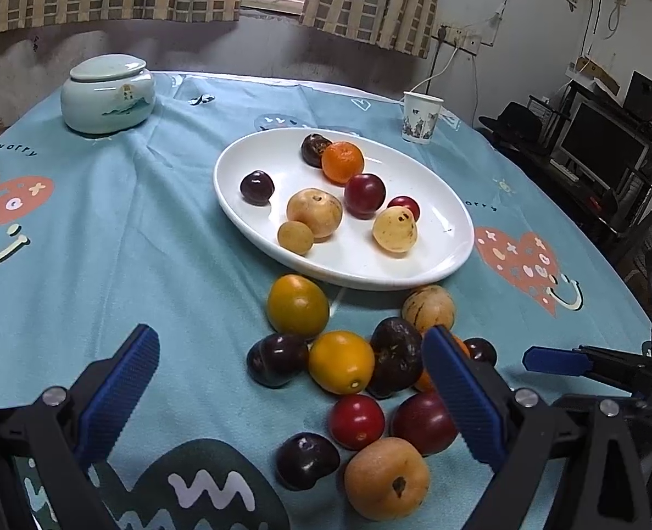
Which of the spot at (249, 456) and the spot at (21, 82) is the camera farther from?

the spot at (21, 82)

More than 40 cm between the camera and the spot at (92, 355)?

no

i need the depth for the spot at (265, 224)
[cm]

about 28.3 cm

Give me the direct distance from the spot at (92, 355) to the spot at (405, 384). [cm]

about 18.3 cm

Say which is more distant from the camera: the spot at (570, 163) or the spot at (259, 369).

the spot at (570, 163)

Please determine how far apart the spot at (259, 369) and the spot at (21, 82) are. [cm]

about 132.4 cm

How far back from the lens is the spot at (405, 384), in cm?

about 18.6 cm

